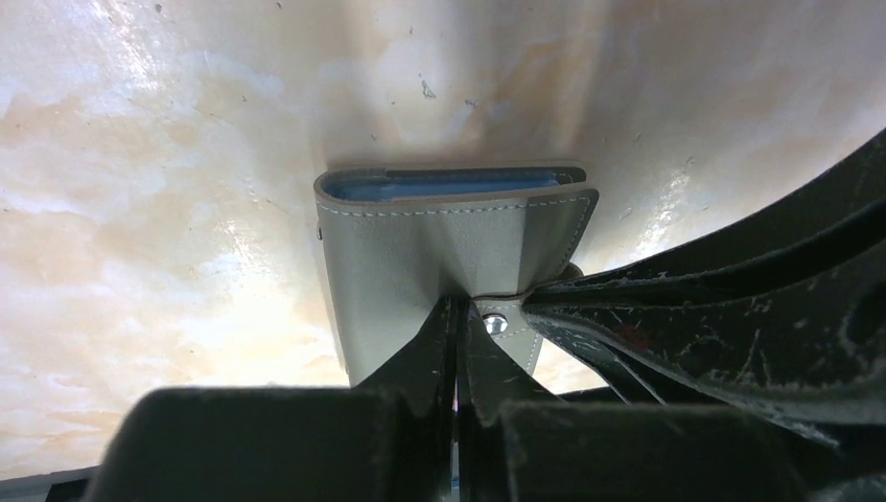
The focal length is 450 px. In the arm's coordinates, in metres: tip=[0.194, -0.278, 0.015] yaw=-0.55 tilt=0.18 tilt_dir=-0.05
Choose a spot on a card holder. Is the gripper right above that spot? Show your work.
Card holder: pixel (438, 230)
Spot straight below the gripper: (444, 279)
Error right in the picture ≈ -0.004 m
Error up in the picture ≈ 0.037 m
Picture right, in the arm's axes = (cos(yaw), sin(yaw)) = (cos(-0.55), sin(-0.55)) = (0.853, -0.523)
Picture up, in the arm's axes = (-sin(yaw), cos(yaw)) = (0.523, 0.853)
Move = error right × picture right + error up × picture up = -0.004 × (0.853, -0.523) + 0.037 × (0.523, 0.853) = (0.016, 0.034) m
New position = tip + move = (0.194, -0.278) + (0.016, 0.034) = (0.210, -0.244) m
Distance to move = √(0.016² + 0.034²) = 0.038 m
Lined up (within 0.02 m)? 0.038 ≥ 0.02, so no
